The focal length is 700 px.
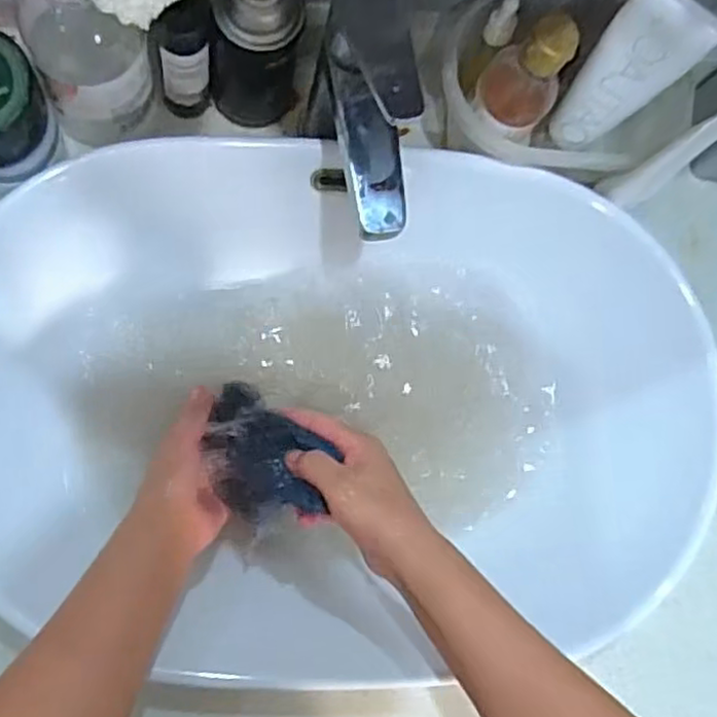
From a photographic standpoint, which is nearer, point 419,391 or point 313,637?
point 313,637

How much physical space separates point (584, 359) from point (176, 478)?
34.8 cm

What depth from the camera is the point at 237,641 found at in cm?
52.5

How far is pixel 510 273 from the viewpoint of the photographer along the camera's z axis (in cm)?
61.2

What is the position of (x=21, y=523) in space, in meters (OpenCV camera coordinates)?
(-0.249, 0.123, 0.483)

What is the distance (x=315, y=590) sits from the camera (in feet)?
1.760

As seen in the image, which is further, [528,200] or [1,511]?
[528,200]

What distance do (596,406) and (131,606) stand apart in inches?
15.89

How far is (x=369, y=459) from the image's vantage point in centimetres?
45.7

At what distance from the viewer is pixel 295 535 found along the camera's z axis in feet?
1.828

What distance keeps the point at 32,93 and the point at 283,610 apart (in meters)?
0.411

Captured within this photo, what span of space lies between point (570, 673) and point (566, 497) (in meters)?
0.236

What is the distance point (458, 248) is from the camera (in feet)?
2.021

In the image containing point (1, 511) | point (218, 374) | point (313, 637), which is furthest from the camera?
point (218, 374)

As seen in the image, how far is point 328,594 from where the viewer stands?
1.749 ft

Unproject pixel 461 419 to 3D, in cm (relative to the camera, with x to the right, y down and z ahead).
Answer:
(8.8, 5.9, 62.4)

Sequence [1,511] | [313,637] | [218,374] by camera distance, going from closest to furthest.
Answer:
[1,511] → [313,637] → [218,374]

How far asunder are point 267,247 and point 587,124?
0.259 m

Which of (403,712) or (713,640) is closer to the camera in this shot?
(403,712)

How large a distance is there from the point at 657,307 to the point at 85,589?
0.462 m

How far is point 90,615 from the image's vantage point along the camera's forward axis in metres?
0.371

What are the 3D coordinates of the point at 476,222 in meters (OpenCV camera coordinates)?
(0.095, -0.106, 0.610)

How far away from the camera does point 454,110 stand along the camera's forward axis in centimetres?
55.2
